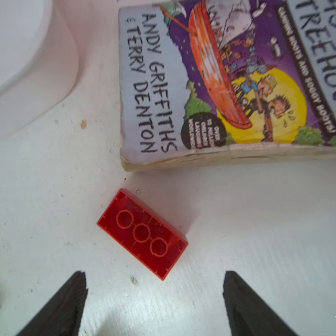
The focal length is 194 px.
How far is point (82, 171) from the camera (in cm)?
17.5
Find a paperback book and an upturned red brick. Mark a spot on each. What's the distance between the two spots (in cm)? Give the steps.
Paperback book: pixel (260, 75), depth ≈ 14.1 cm
Upturned red brick: pixel (142, 233), depth ≈ 14.8 cm
Offset across the image ≈ 14.0 cm
Depth offset = 14.8 − 14.1 = 0.7 cm
Distance = √(offset across the image² + depth offset²) = √(14.0² + 0.7²) = 14.0 cm
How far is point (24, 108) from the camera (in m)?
0.153
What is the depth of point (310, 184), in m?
0.158
